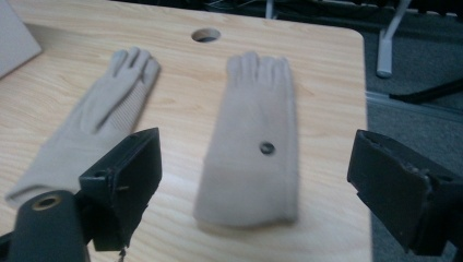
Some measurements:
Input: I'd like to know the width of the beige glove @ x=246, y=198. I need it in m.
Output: It's about 0.087 metres across.
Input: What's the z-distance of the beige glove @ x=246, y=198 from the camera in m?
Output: The beige glove @ x=246, y=198 sits about 0.200 metres away.
